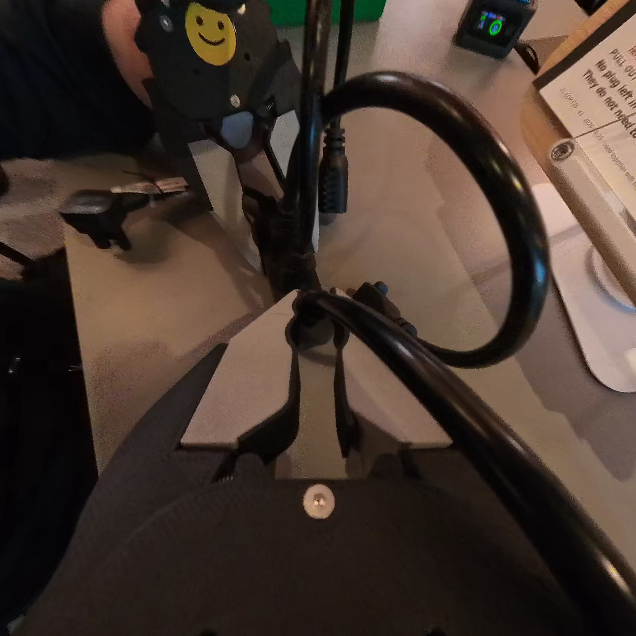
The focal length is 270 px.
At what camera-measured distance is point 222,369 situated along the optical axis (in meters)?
0.08

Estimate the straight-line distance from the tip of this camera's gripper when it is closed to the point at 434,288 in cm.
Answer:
14.9

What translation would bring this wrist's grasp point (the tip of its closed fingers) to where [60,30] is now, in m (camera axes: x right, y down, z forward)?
(-0.175, -0.181, 0.029)

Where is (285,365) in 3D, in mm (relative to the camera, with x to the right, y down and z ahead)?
(-11, 15, 86)

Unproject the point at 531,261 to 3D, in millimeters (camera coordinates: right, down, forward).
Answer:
(54, -14, 67)

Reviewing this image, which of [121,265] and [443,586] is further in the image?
[121,265]

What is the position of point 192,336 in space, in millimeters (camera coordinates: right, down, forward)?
(-100, 15, 214)

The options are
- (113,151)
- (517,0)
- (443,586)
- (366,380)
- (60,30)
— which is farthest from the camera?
(517,0)

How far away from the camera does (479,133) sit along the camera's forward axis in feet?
0.21

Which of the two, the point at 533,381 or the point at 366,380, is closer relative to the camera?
the point at 366,380

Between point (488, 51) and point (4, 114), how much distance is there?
0.54 m

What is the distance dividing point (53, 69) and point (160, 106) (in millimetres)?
128

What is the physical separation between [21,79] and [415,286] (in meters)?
0.35

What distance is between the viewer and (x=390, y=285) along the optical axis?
247mm

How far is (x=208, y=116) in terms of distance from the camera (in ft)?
0.53

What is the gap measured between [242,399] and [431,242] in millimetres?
253

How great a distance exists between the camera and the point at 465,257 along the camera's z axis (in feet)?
0.87

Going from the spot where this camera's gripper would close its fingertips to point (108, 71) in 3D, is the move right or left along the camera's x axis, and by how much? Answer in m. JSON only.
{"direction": "left", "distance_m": 0.156}

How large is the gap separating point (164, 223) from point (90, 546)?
25.0 cm

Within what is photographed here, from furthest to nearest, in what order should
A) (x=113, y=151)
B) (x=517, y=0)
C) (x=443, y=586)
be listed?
(x=517, y=0), (x=113, y=151), (x=443, y=586)

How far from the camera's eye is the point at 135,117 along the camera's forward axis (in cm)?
23.4

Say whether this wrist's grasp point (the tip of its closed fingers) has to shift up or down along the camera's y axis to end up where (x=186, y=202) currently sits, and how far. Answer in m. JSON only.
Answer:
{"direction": "up", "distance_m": 0.094}

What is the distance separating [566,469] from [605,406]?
72 mm

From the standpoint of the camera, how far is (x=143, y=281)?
0.22 m

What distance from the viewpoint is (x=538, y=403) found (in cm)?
22.9

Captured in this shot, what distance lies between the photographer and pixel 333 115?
3.82 inches

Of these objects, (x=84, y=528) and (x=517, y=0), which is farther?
(x=517, y=0)
